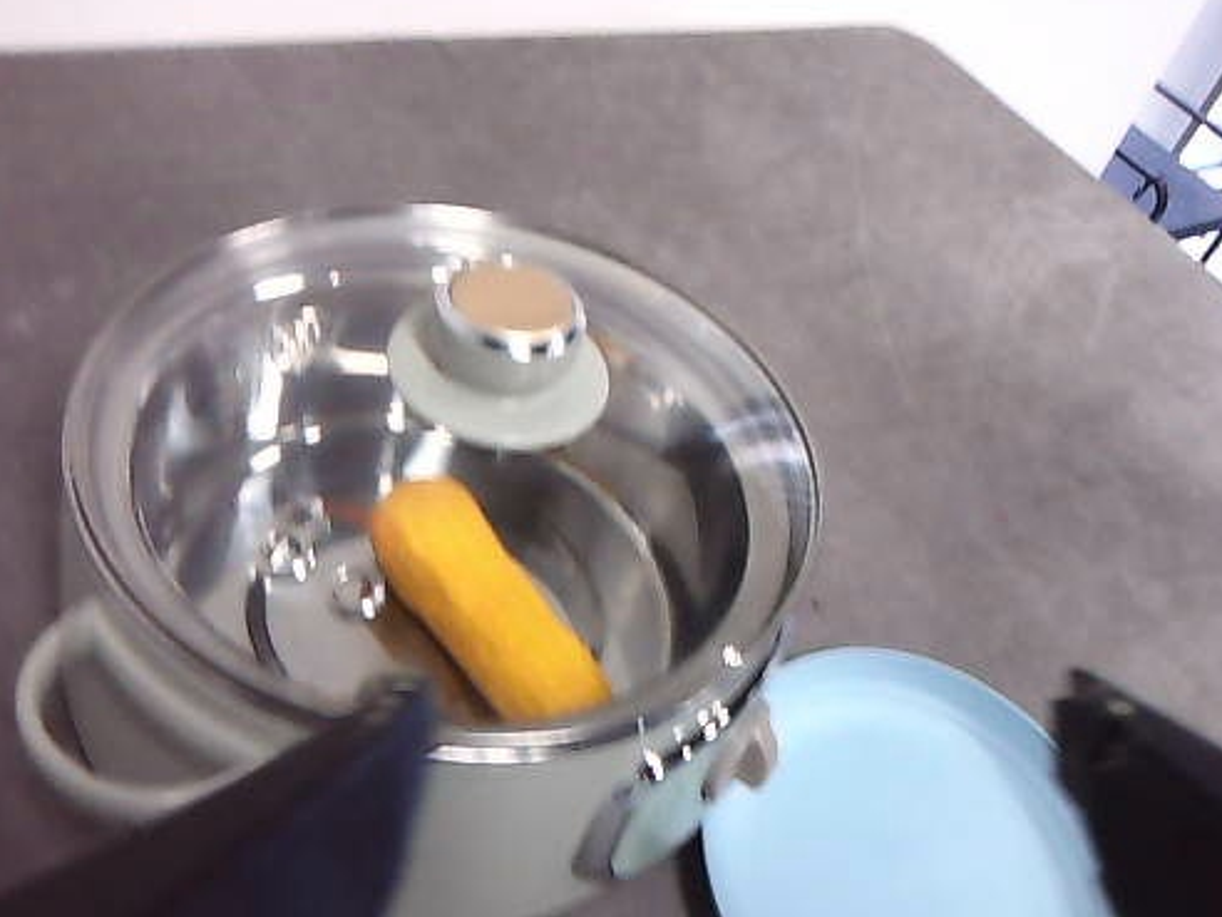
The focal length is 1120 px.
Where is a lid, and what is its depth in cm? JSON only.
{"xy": [634, 456], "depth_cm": 47.4}
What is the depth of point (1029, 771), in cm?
52.5
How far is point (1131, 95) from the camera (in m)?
1.609
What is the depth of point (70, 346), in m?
0.531
